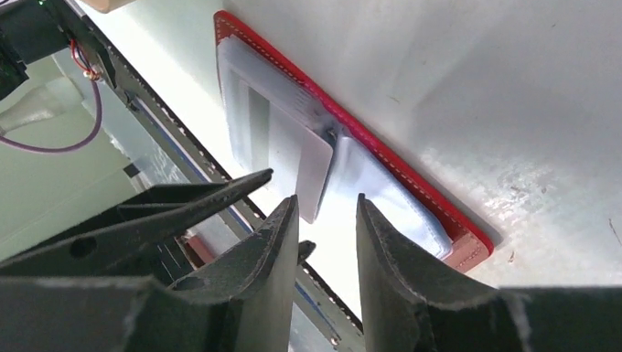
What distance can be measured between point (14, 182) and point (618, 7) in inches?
69.88

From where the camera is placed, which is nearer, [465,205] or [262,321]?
[262,321]

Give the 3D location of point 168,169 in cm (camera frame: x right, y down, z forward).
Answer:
(-19.9, -1.0, 56.5)

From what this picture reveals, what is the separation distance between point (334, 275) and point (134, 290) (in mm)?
278

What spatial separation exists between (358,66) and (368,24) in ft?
0.060

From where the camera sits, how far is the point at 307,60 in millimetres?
160

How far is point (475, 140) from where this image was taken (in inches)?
4.66

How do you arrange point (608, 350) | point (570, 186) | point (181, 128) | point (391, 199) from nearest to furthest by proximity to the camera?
point (608, 350) < point (570, 186) < point (391, 199) < point (181, 128)

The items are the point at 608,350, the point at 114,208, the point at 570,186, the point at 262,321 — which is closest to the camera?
the point at 608,350

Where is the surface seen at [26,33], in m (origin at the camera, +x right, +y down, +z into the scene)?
(-0.310, -0.156, 0.437)

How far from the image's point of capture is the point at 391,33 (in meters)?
0.118

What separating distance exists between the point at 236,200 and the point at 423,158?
85 millimetres

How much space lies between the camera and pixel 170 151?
0.474 m

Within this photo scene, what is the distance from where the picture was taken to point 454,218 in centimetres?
14.4

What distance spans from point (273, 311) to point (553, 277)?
99mm

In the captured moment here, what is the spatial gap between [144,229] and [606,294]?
0.166m

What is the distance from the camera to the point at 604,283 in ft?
0.373

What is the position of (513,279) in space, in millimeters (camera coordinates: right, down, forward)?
(76, 39, 144)

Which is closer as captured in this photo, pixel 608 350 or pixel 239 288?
pixel 608 350

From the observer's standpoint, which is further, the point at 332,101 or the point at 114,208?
the point at 114,208

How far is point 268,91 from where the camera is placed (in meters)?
0.170

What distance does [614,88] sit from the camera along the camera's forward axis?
8.0 centimetres

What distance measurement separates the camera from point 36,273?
0.496 feet
